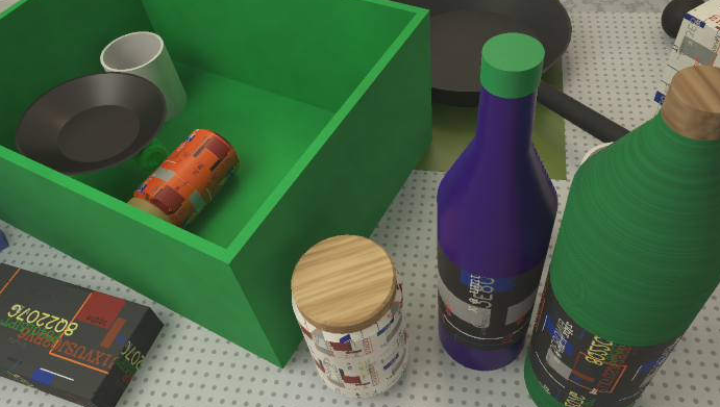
(1) Which has the lower depth value, the bottle at (495, 214) or the jar at (188, 178)?
Solution: the bottle
(2) Estimate the camera's range to the plate at (91, 122).
Solution: 62.3 centimeters
(3) Next: the box at (53, 336) or the surface at (22, 97), which is closer to the camera?
Solution: the box at (53, 336)
(4) What's the spatial distance between the plate at (91, 122) and the jar at (188, 178)?
Solution: 12.6 centimeters
